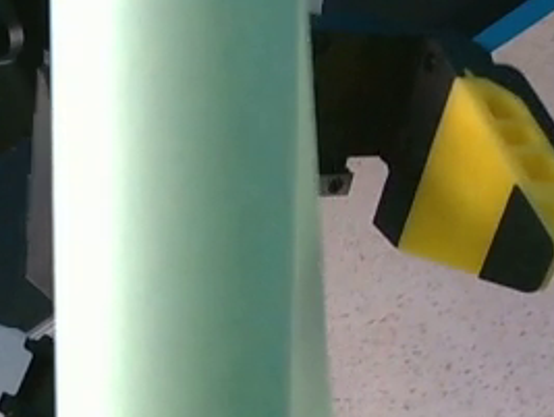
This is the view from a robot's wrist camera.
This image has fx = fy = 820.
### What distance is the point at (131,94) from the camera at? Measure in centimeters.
4.8

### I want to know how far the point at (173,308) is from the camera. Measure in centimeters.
4.8

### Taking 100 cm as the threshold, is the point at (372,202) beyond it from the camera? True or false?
False

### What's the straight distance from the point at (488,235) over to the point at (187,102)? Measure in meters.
0.188

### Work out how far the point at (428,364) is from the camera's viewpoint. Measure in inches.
21.7

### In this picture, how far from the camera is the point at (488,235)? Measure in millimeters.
226

